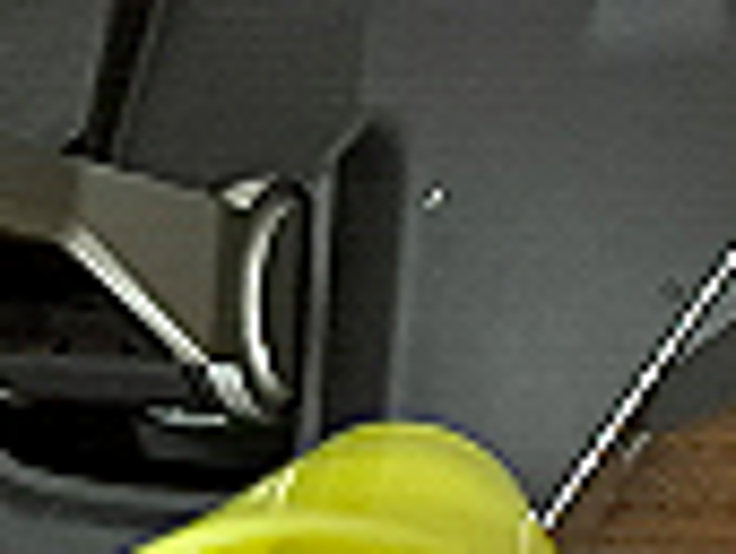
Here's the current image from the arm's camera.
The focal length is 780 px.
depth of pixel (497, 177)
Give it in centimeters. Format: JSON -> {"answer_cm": 42.9}
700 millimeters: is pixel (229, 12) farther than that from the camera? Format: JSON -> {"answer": false}
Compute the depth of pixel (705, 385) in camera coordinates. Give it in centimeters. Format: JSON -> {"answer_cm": 42.2}
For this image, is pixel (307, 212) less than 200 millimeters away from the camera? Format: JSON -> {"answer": false}
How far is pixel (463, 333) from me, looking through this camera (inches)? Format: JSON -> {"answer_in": 16.3}
